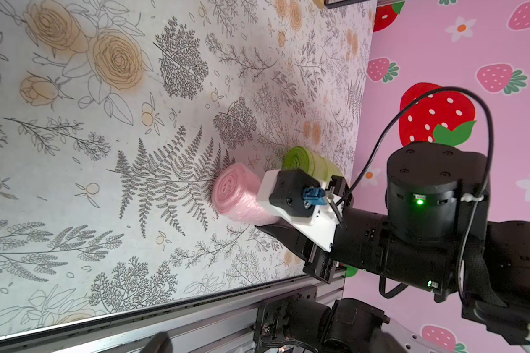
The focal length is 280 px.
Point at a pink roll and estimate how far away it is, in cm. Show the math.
Pixel: (234, 196)
Edges: (226, 168), (251, 224)
Span in pixels = sqrt((251 - 226)^2 + (224 - 168)^2) = 61 px
Real span ≈ 6.2 cm
Depth = focal length * real span / span in pixels = 280 * 6.2 / 61 = 28.5 cm
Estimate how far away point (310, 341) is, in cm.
42.0
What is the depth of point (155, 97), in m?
0.237
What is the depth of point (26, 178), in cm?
17.1
